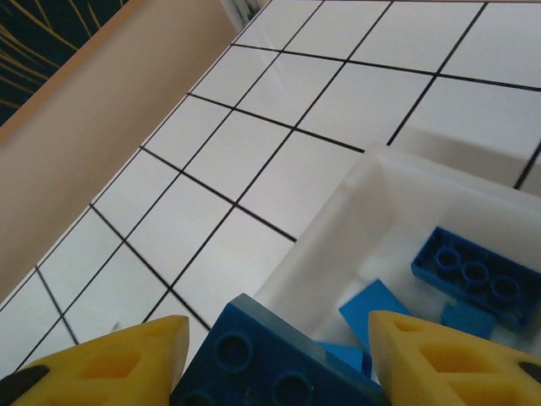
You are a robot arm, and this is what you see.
### What's the range from the camera to the blue lego at column 254, row 347?
8.4 centimetres

### What's the range from the camera to the spot at pixel column 253, row 42?
46.4 centimetres

### What's the range from the camera to the spot at pixel column 376, row 291?
20.2 centimetres

